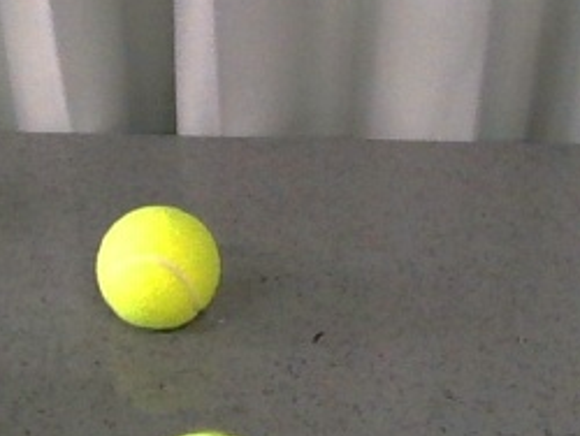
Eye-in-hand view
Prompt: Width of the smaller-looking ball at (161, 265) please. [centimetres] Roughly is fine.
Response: approximately 7 cm

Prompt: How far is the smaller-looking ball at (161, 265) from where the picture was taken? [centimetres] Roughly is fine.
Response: approximately 49 cm

